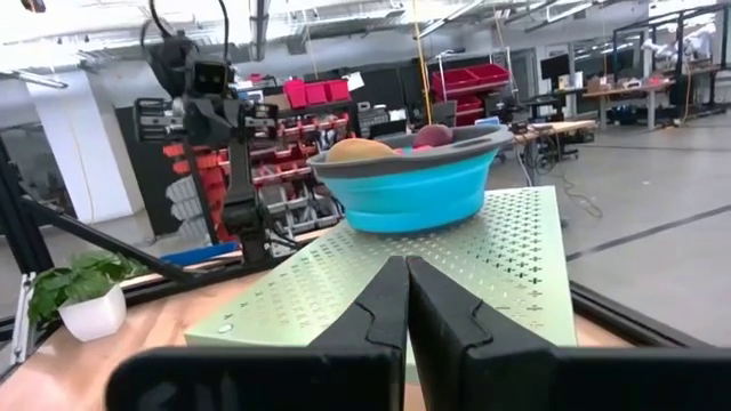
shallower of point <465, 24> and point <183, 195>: point <183, 195>
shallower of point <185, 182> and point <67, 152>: point <185, 182>
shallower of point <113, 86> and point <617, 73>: point <113, 86>
